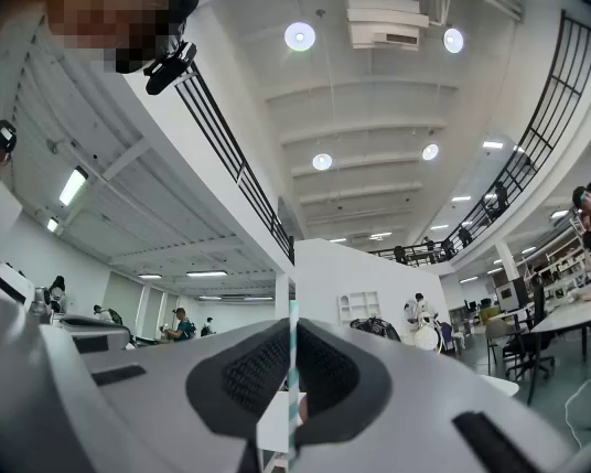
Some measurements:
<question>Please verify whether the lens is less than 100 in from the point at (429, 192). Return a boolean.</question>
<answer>False</answer>
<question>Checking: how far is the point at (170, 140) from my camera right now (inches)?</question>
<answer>About 42.5 in.</answer>
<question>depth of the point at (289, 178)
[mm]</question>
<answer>About 6294 mm.</answer>
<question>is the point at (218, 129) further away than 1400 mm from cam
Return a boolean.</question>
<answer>True</answer>
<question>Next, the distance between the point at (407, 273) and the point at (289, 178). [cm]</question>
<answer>About 526.0 cm.</answer>
